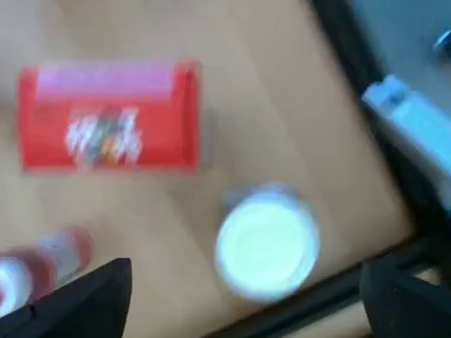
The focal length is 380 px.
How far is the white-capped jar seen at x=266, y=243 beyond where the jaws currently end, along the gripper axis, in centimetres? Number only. 5.2
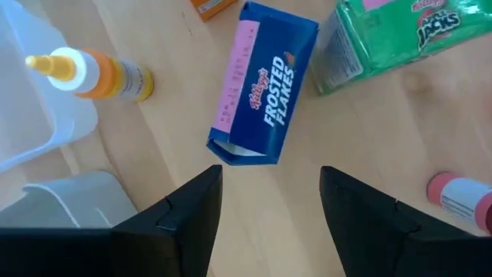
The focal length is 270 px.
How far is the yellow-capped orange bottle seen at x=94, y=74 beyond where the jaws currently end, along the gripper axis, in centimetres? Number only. 7.7
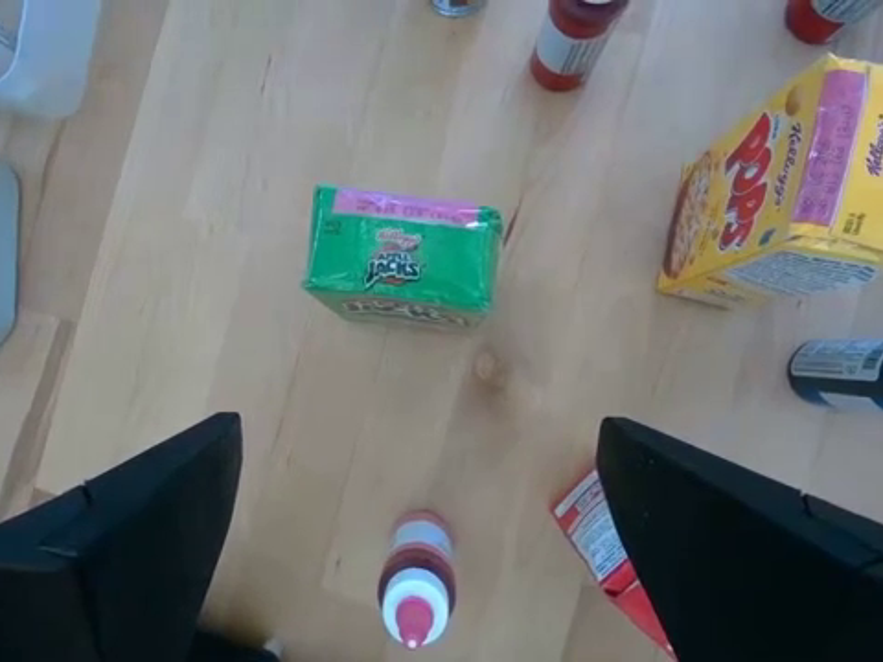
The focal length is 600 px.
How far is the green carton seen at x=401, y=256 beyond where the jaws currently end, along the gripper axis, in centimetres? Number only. 11.8
